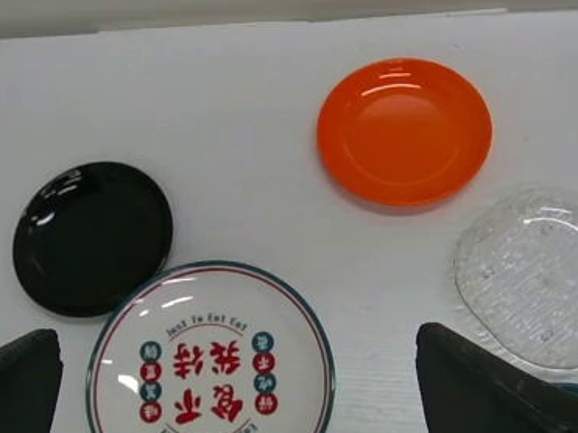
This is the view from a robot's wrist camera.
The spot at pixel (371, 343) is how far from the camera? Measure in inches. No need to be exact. roughly 19 inches
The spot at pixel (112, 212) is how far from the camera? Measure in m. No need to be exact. roughly 0.56 metres
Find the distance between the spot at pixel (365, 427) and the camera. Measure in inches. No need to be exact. roughly 18 inches
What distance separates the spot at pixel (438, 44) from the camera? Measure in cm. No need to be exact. roughly 61 centimetres
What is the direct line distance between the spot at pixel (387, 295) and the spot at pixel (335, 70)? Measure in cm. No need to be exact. roughly 23 centimetres
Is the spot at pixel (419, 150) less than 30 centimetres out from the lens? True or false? false
